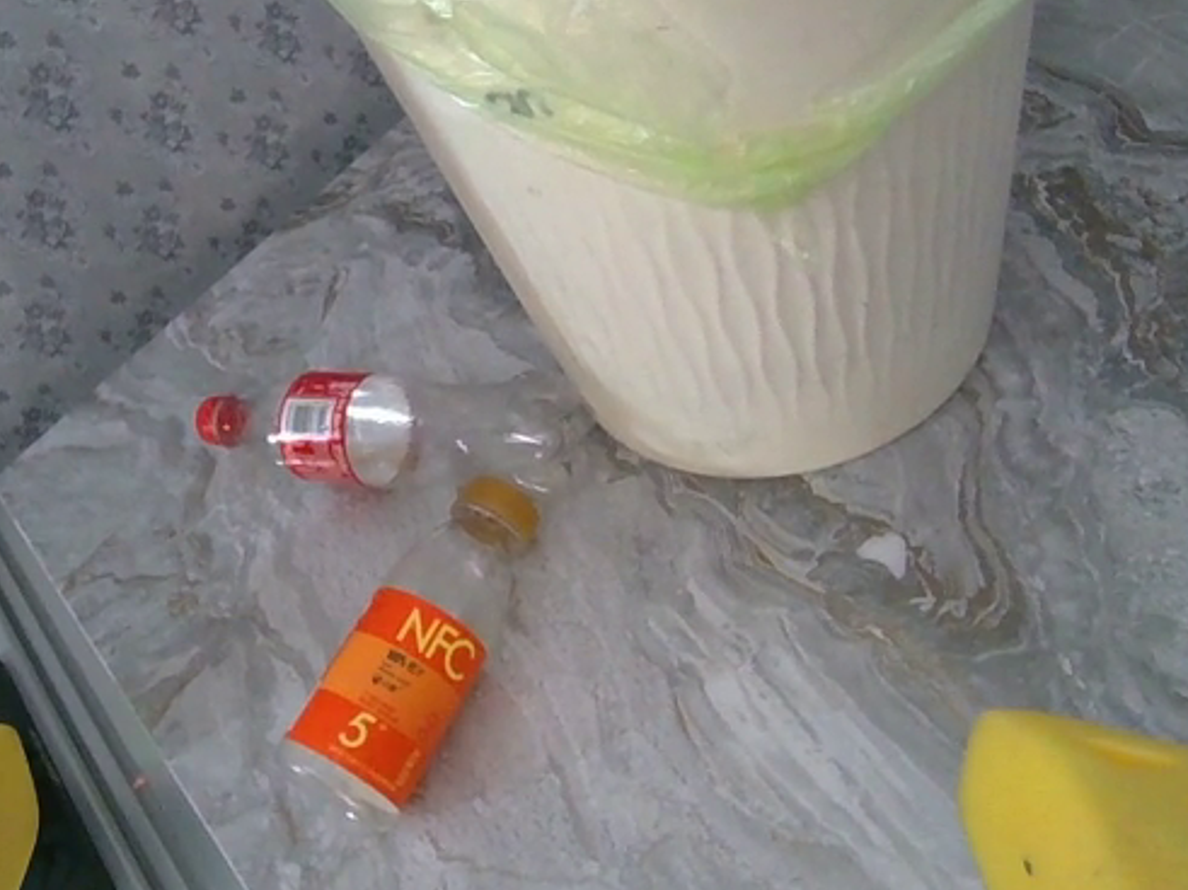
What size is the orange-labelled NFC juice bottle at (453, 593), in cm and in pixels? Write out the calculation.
Physical span ≈ 15.5 cm
Endpoints: (334, 790), (519, 486)
Span in pixels = √((519 - 334)² + (790 - 486)²) = 356 px
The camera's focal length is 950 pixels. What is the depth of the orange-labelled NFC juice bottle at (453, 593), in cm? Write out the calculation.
Distance = focal length · physical span / span in pixels = 950 · 15.5 / 356 = 41.4 cm
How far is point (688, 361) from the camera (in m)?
0.377
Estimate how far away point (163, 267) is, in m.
0.763
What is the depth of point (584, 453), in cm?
49.4
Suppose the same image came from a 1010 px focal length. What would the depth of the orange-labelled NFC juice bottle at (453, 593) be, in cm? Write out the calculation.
Distance = focal length · physical span / span in pixels = 1010 · 15.5 / 356 = 44.0 cm
